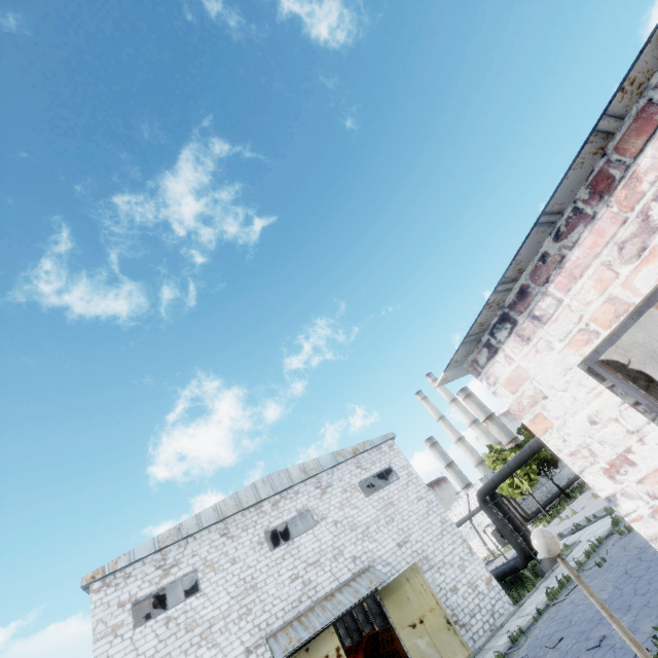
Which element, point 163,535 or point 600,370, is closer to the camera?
point 600,370

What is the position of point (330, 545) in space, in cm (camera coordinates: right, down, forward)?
(9, 1207, 1834)

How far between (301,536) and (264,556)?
218cm

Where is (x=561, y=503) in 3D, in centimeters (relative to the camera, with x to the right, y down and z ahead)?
(3033, 2269, 4284)

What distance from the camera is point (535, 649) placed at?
11.6m

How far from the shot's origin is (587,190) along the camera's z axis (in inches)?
87.1

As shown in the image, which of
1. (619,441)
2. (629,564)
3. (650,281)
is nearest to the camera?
(650,281)

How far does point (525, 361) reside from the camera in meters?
2.81

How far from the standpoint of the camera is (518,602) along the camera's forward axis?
1838 cm

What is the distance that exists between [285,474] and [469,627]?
1222cm

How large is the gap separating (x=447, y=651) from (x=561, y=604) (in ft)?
17.8

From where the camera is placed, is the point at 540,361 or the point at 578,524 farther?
the point at 578,524

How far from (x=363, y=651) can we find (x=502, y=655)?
1665cm

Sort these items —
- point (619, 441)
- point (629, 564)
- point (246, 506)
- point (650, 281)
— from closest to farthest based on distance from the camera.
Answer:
point (650, 281), point (619, 441), point (629, 564), point (246, 506)

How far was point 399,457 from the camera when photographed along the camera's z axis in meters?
23.3

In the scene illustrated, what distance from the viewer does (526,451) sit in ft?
60.7

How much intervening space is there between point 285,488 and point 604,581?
1520cm

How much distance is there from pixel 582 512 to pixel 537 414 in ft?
121

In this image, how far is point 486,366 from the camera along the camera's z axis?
314 cm

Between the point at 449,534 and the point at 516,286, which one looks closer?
the point at 516,286

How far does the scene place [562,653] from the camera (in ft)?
34.1

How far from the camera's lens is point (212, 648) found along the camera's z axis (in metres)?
14.5

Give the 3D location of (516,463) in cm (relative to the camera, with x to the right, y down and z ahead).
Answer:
(1095, 783, 1920)
